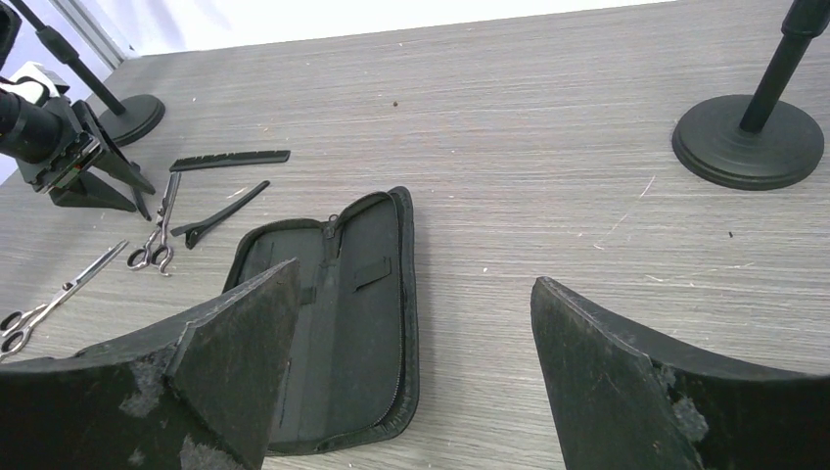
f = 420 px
How far would the fingers have to move in a straight line to touch the black comb at 240,159?
[1] 19.9 centimeters
[2] 44.8 centimeters
[3] 13.2 centimeters
[4] 29.9 centimeters
-> 2
Measure the gap from the fingertips to the black zip case at 346,397.
[1] 12.0 centimeters
[2] 31.5 centimeters
[3] 7.4 centimeters
[4] 19.5 centimeters
-> 4
Is the slim black clip at 194,230 less than 20 centimeters from the gripper's fingertips?
[1] No
[2] Yes
-> 1
